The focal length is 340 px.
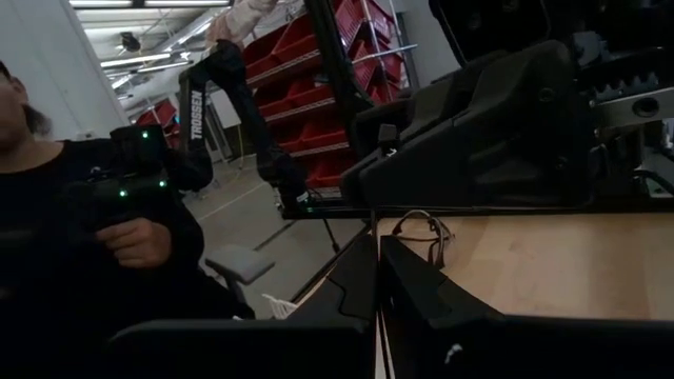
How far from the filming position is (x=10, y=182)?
47.6 cm

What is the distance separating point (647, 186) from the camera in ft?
1.36

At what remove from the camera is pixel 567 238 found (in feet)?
1.39

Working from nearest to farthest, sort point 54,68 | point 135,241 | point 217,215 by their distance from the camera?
point 135,241
point 54,68
point 217,215

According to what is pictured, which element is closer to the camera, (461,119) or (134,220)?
(461,119)

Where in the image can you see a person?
[94, 231]

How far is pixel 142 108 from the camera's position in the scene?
3.81 m

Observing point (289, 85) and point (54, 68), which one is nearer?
point (54, 68)

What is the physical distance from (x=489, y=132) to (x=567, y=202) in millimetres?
42

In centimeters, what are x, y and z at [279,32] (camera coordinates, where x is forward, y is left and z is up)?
(235.6, 42.8, 109.1)

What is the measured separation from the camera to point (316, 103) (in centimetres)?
227.3

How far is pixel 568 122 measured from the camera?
126 millimetres

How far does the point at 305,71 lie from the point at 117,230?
1.99m

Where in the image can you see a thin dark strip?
(374, 223)

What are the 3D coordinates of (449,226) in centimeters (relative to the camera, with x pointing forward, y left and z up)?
(54.3, -17.0, -5.7)

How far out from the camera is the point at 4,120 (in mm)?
476

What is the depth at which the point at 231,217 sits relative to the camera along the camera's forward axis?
342.6 cm

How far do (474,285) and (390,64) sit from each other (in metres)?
2.16

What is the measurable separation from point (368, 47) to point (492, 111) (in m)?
2.21
